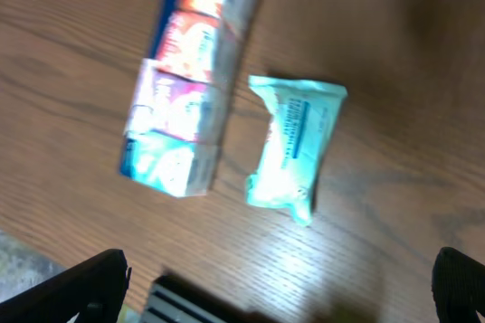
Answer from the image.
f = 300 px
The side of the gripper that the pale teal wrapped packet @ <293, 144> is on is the right.
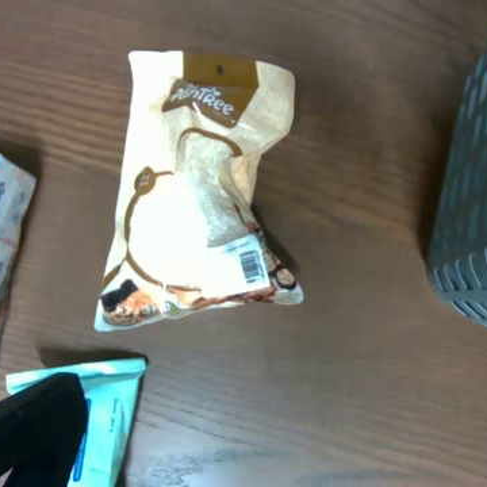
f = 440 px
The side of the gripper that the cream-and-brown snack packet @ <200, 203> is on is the left.
